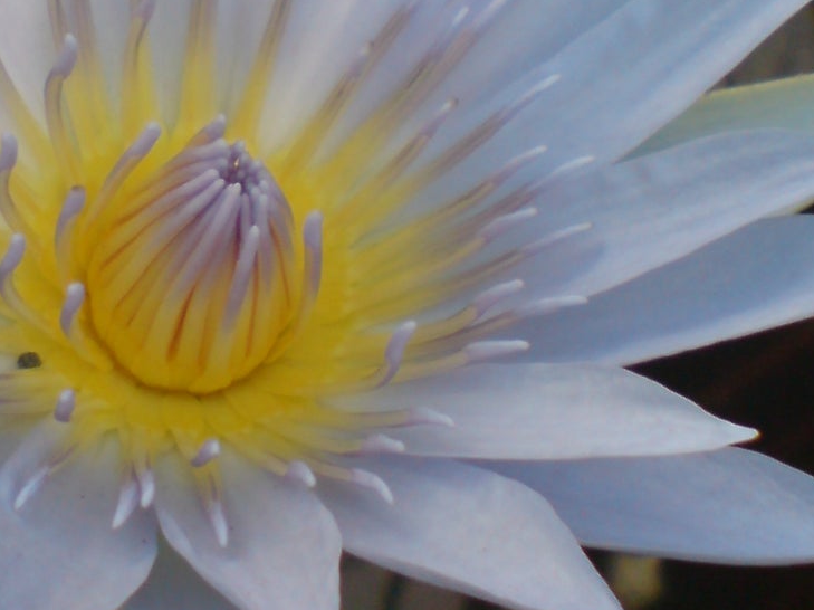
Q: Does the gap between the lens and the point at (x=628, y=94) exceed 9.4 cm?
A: yes
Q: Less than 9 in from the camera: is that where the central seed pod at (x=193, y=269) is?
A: yes
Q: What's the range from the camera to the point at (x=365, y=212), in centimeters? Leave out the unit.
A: 17.9
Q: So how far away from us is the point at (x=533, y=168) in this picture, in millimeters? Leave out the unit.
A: 165
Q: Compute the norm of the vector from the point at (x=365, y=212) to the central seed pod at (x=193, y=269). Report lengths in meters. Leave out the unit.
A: 0.027
